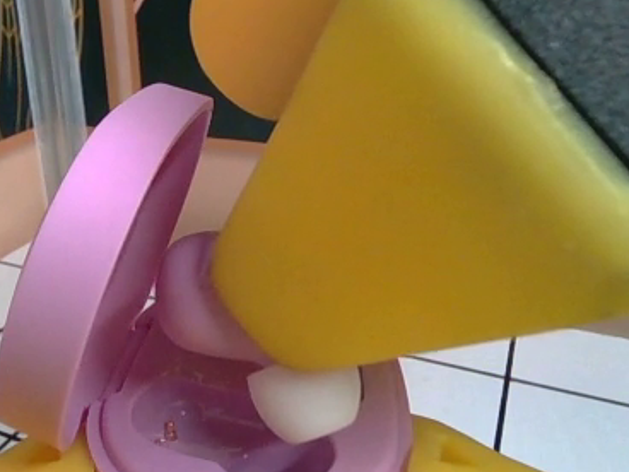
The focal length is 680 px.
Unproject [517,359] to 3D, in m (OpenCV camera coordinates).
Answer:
(0.155, 0.096, 0.550)

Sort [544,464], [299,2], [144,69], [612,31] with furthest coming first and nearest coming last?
[144,69] > [299,2] > [544,464] > [612,31]

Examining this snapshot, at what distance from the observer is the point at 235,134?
27.46 inches

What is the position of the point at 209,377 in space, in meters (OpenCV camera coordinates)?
(-0.014, 0.018, 0.088)

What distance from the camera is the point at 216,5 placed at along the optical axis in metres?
0.648

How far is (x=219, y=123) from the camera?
2.286ft

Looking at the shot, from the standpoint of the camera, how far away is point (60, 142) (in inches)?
29.15

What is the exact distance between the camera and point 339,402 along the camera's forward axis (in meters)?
0.080

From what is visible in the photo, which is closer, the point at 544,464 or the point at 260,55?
the point at 544,464

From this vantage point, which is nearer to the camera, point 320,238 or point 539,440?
point 320,238

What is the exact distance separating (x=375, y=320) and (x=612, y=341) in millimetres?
574

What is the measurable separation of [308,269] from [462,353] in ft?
1.679

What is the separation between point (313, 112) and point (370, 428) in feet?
0.136

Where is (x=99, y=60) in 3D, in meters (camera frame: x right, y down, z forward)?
(-0.233, -0.191, 0.709)

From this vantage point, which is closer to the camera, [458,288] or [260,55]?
[458,288]

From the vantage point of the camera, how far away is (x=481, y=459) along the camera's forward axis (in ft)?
0.263

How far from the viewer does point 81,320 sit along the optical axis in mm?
64

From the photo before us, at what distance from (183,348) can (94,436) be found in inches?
0.62

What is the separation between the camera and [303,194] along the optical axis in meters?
0.061

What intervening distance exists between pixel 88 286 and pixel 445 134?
3.6 centimetres

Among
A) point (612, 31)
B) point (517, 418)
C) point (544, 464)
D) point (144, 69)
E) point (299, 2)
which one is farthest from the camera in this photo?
point (144, 69)

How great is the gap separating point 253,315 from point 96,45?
0.703 meters

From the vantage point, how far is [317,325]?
2.67 inches
